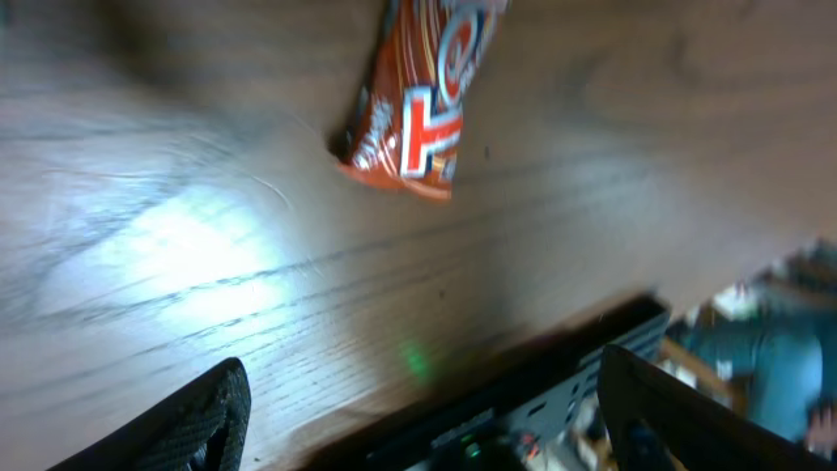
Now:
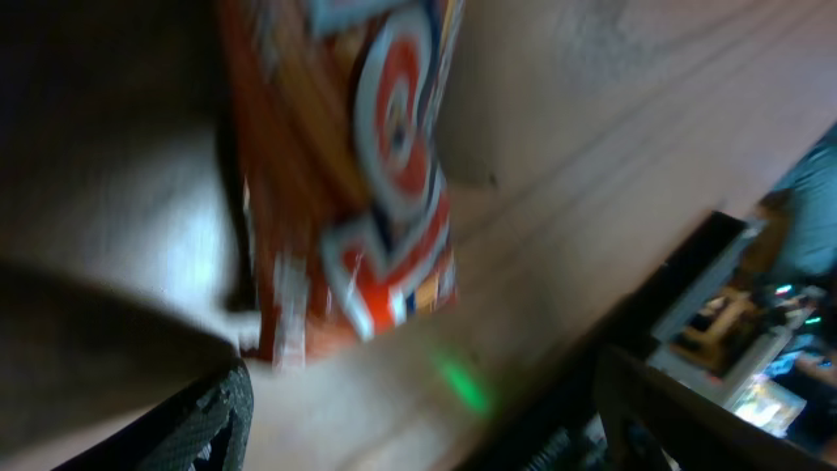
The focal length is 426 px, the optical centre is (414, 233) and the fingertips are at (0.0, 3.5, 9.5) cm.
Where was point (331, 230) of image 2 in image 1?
[412, 88]
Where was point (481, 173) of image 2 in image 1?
[481, 142]
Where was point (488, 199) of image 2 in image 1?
[480, 163]
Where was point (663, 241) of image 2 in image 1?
[601, 294]
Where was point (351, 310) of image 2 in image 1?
[404, 139]
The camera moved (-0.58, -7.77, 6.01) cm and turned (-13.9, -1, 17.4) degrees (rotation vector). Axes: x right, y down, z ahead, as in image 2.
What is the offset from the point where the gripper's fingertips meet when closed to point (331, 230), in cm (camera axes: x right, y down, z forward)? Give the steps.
Same point in image 1: (412, 88)
Lens distortion: small
Without the rotation = (412, 88) rotated by (13.9, 1, -17.4) degrees = (354, -31)
Parallax in y = -31 - 230 = -261 px
Pixels from centre = -31 - 233 = -264 px
Depth = (focal length · move down - pixels from centre · move ahead) / parallax = (426 · (-7.77) - (-264) · 6.01) / (-261) = (-3310.02 - (-1586.64)) / (-261) = -1723.38 / (-261) = 6.6 cm
Right of the camera = (x - centre x) · depth / focal length = (331 - 414) · 6.6 / 426 = -1.3 cm
Down from the camera = (y - centre y) · depth / focal length = (230 - 233) · 6.6 / 426 = 0.0 cm
Offset = (right, down, depth) - fingertips = (-1.3, 0.0, 6.6) - (0.0, 3.5, 9.5) = (-1.3, -3.5, -2.9) cm
Between the fingers? no
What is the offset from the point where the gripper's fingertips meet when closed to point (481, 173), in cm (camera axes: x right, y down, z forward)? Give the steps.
Same point in image 1: (481, 142)
Lens distortion: small
Without the rotation = (481, 142) rotated by (13.9, 1, -17.4) degrees = (445, 7)
Parallax in y = 7 - 173 = -166 px
Pixels from centre = 7 - 233 = -226 px
Depth = (focal length · move down - pixels from centre · move ahead) / parallax = (426 · (-7.77) - (-226) · 6.01) / (-166) = (-3310.02 - (-1358.26)) / (-166) = -1951.76 / (-166) = 11.8 cm
Right of the camera = (x - centre x) · depth / focal length = (481 - 414) · 11.8 / 426 = 1.9 cm
Down from the camera = (y - centre y) · depth / focal length = (173 - 233) · 11.8 / 426 = -1.7 cm
Offset = (right, down, depth) - fingertips = (1.9, -1.7, 11.8) - (0.0, 3.5, 9.5) = (1.9, -5.2, 2.3) cm
Between the fingers? no
